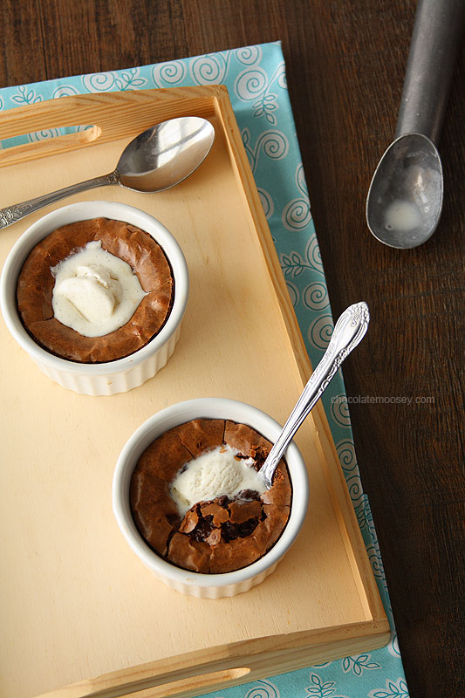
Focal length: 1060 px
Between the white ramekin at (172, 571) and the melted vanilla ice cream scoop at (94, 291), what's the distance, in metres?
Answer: About 0.144 m apart.
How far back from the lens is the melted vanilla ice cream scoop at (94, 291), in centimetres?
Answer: 52.4 cm.
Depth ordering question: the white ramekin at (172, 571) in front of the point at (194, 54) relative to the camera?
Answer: Yes
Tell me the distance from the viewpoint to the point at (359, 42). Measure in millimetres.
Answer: Looks like 671 mm.
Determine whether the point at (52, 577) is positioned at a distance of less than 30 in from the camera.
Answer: Yes
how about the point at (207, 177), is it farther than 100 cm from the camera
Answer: No
